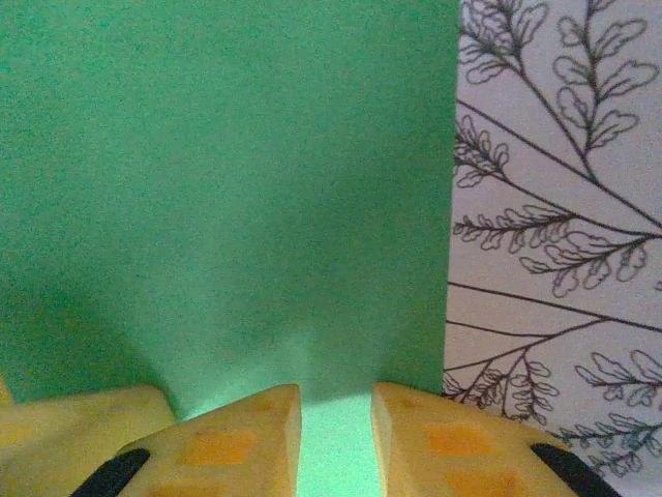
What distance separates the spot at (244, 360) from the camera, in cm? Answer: That's 10.0 cm.
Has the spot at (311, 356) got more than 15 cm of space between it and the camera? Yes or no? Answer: No
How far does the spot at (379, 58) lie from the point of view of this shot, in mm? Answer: It's 64 mm away.
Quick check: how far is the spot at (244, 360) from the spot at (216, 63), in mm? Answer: About 67 mm, straight-line.
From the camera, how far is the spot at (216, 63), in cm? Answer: Looks like 7.5 cm.
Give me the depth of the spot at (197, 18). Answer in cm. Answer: Around 7.4 cm.
